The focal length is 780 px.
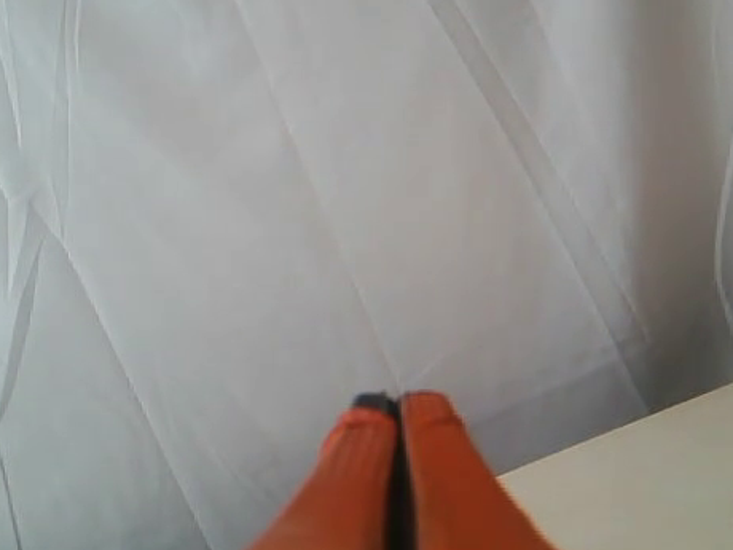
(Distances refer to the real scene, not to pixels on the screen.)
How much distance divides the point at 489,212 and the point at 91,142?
0.39 meters

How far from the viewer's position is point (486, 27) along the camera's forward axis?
2.383 ft

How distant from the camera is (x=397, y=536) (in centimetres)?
10.3

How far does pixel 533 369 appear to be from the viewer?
789 mm

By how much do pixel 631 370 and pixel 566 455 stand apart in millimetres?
149

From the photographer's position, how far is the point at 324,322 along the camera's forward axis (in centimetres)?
78.3

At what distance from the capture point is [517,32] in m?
0.73

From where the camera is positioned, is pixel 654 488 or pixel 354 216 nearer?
pixel 654 488

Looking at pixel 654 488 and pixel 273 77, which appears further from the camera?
pixel 273 77

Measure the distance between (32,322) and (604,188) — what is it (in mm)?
572

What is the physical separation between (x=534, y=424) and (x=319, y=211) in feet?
1.01

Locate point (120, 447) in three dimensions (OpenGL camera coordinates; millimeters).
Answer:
(-245, -171, -810)

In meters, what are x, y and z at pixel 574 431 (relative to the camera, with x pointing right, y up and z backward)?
(0.212, -0.159, -0.800)

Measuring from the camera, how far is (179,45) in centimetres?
73.5

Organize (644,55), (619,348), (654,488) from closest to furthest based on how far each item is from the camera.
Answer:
(654,488), (644,55), (619,348)

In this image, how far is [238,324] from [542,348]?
0.998ft

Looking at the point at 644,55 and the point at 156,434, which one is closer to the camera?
the point at 644,55

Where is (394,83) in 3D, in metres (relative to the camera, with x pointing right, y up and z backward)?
(0.026, 0.182, -0.738)

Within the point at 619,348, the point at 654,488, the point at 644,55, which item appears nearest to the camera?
the point at 654,488

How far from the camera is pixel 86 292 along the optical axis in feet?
2.56

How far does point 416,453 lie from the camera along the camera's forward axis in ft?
0.32

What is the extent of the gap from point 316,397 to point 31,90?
39.8 cm

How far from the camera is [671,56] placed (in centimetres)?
73.0
